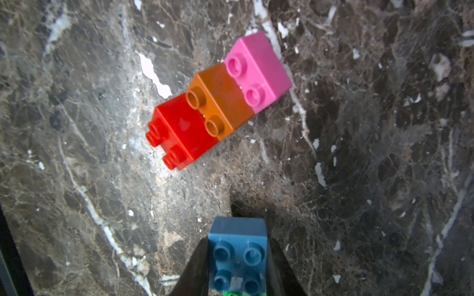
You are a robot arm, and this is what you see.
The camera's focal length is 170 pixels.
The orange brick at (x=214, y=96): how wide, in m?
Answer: Approximately 0.024 meters.
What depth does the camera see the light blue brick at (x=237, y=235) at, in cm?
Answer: Approximately 8.8 centimeters.
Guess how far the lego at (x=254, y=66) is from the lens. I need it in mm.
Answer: Approximately 79 millimeters.
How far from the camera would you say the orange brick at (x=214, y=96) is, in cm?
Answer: Approximately 8.1 centimeters.
